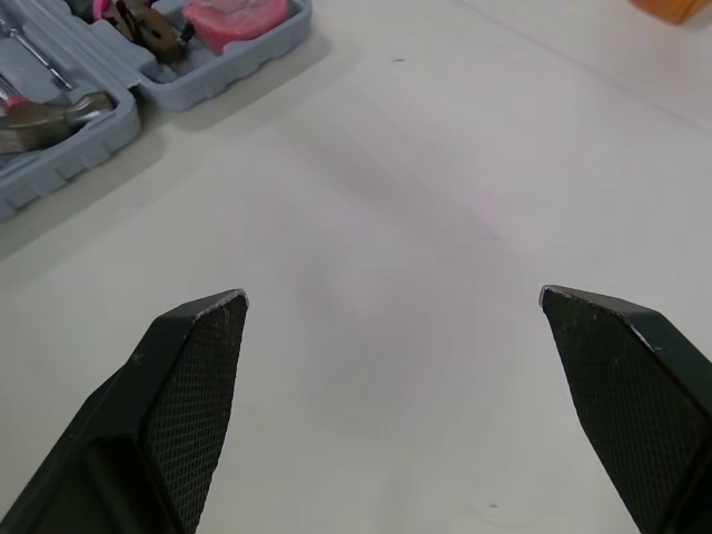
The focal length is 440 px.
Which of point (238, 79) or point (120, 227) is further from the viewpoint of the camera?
point (238, 79)

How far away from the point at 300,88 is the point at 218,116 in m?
0.054

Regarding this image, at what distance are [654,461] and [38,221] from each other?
0.839 feet

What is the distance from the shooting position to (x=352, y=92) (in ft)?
0.884

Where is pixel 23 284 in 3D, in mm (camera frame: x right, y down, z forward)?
(-155, 8, 198)

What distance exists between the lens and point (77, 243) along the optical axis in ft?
0.687

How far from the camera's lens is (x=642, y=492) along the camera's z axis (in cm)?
6.7

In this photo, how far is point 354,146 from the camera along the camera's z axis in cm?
24.8

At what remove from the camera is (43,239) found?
20.9cm

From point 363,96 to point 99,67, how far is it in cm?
15.1

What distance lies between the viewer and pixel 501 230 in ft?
0.734

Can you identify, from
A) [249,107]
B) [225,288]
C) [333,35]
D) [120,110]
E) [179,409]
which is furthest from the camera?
[333,35]

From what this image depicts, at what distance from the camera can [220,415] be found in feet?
0.268

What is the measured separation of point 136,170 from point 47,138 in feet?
0.136

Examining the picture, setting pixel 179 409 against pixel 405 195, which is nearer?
pixel 179 409

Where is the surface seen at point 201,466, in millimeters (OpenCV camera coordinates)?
(-26, 33, 71)

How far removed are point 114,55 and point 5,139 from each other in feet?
0.257

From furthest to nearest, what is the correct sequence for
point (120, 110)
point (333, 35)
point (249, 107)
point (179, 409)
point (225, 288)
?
point (333, 35) > point (249, 107) > point (120, 110) > point (225, 288) > point (179, 409)

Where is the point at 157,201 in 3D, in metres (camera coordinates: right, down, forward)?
(-0.104, -0.034, 0.223)

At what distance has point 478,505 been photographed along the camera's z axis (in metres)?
0.139

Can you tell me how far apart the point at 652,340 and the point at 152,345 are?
7.7 cm

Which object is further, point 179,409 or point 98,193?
point 98,193

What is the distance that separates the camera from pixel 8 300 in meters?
0.194
